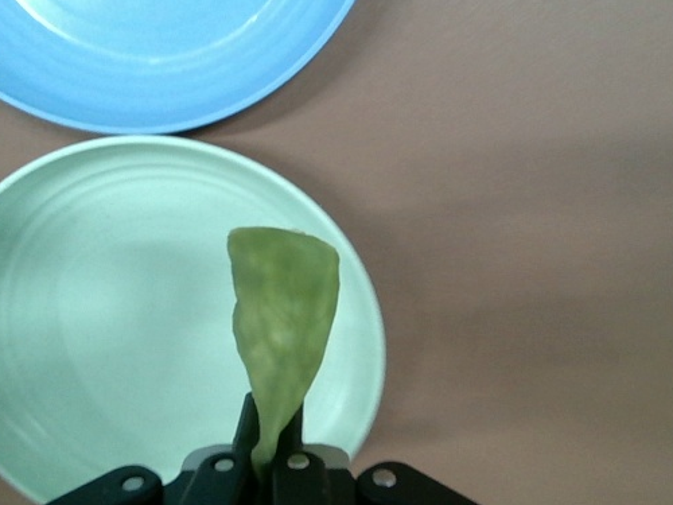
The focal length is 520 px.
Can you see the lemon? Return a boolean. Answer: False
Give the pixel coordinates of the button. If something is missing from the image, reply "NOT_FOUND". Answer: NOT_FOUND
As seen in the photo, which lies farther from the camera: point x=81, y=290 or point x=479, y=486? Answer: For point x=81, y=290 versus point x=479, y=486, the deeper object is point x=479, y=486.
Check whether the camera can see a green lettuce leaf. Return a boolean. Answer: True
